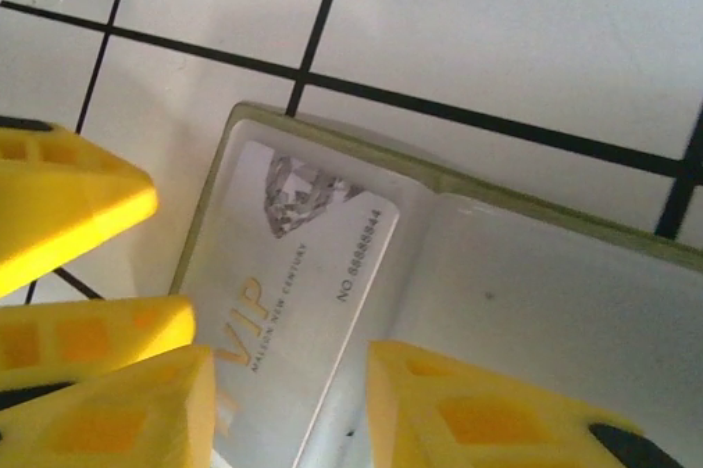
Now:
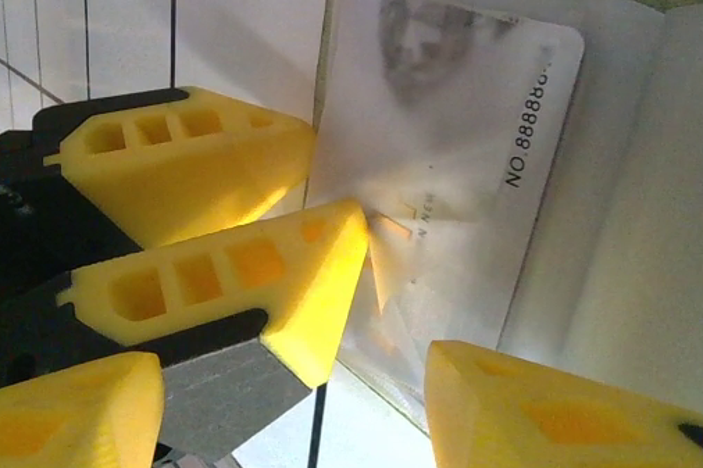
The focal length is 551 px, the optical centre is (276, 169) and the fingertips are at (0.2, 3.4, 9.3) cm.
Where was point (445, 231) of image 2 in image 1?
[287, 330]
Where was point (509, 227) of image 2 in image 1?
[334, 330]
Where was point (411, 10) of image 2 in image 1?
[294, 167]
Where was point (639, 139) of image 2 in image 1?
[421, 278]
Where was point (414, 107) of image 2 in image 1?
[282, 235]
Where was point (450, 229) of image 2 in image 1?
[291, 330]
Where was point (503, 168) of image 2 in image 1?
[336, 287]
